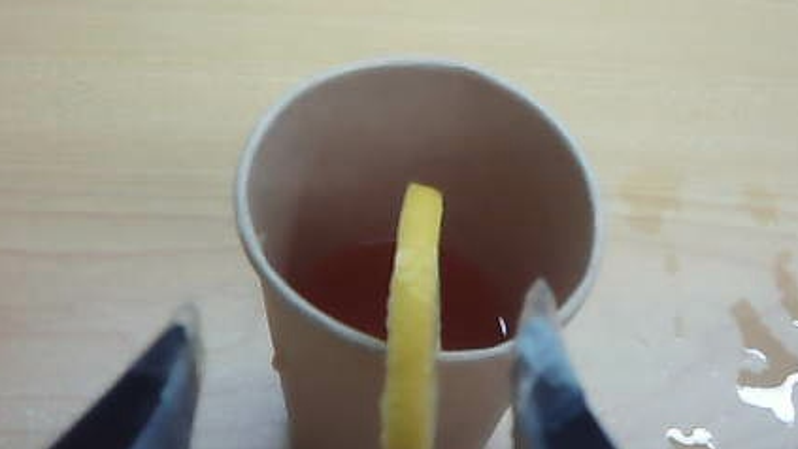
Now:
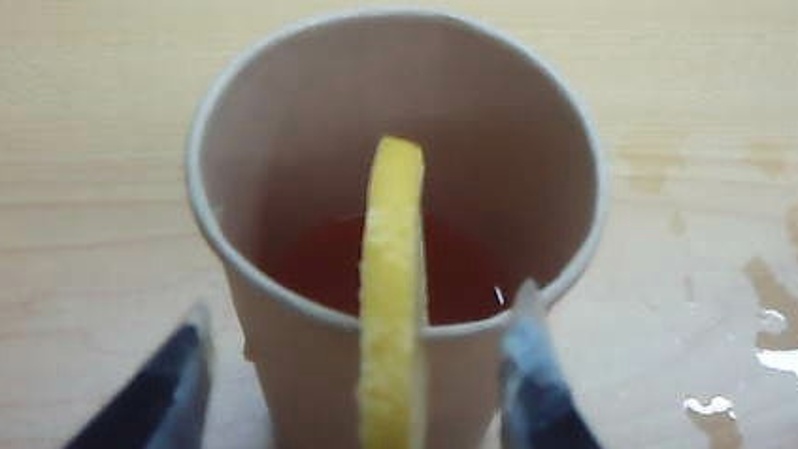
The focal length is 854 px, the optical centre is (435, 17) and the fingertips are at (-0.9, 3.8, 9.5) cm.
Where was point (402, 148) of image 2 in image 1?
[426, 194]
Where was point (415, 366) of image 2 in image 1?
[431, 386]
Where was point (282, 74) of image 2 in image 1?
[317, 114]
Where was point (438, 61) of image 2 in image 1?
[457, 108]
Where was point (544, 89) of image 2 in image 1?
[552, 140]
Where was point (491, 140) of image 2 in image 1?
[501, 182]
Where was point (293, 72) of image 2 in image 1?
[327, 113]
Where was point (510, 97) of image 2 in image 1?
[521, 144]
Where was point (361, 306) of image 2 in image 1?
[388, 332]
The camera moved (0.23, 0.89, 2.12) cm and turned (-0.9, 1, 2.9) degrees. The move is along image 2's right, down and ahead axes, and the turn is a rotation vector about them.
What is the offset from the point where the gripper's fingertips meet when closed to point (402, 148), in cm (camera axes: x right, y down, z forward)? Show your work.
Match in image 1: (426, 194)
Lens distortion: small
Corrected for the turn = (426, 194) rotated by (0.9, -1, -2.9) degrees = (420, 181)
Disparity in y = 181 - 148 = 33 px
Pixels from centre = 181 - 17 = 164 px
Depth = (focal length × move down - pixels from centre × move ahead) / disparity = (854 × 0.89 - 164 × 2.12) / 33 = (760.06 - 347.68) / 33 = 412.38 / 33 = 12.5 cm
Right of the camera = (x - centre x) × depth / focal length = (402 - 435) × 12.5 / 854 = -0.5 cm
Down from the camera = (y - centre y) × depth / focal length = (148 - 17) × 12.5 / 854 = 1.9 cm
From the fingertips = (right, down, depth) - fingertips = (-0.5, 1.9, 12.5) - (-0.9, 3.8, 9.5) = (0.4, -1.9, 3.0) cm
Between the fingers? no
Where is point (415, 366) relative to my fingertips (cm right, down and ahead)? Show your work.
Match in image 1: (431, 386)
Lens distortion: small
Corrected for the turn = (431, 386) rotated by (0.9, -1, -2.9) degrees = (434, 370)
Disparity in x = 434 - 415 = 19 px
Pixels from centre = 434 - 435 = -1 px
Depth = (focal length × move right - pixels from centre × move ahead) / disparity = (854 × 0.23 - (-1) × 2.12) / 19 = (196.42 - (-2.12)) / 19 = 198.54 / 19 = 10.4 cm
Right of the camera = (x - centre x) × depth / focal length = (415 - 435) × 10.4 / 854 = -0.2 cm
Down from the camera = (y - centre y) × depth / focal length = (366 - 17) × 10.4 / 854 = 4.3 cm
From the fingertips = (right, down, depth) - fingertips = (-0.2, 4.3, 10.4) - (-0.9, 3.8, 9.5) = (0.7, 0.5, 0.9) cm
Between the fingers? maybe
